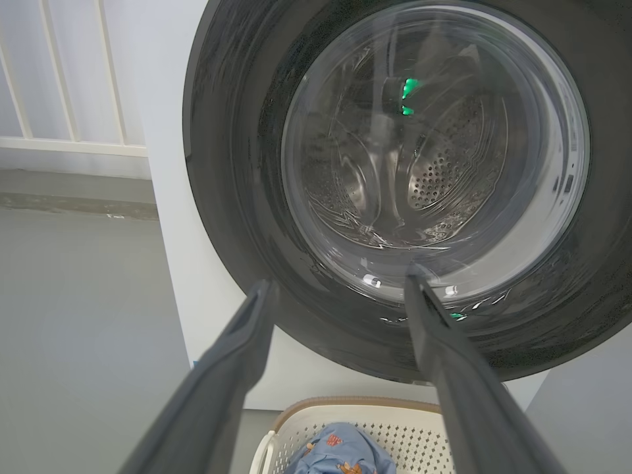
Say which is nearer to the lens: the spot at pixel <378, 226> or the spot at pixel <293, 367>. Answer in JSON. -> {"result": "spot at pixel <378, 226>"}
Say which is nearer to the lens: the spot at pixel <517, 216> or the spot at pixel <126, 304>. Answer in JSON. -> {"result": "spot at pixel <517, 216>"}
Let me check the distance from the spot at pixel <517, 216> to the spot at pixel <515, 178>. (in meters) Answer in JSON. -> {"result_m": 0.05}
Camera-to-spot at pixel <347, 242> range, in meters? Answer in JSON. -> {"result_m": 0.41}
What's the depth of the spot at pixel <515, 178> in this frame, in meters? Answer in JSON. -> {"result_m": 0.36}
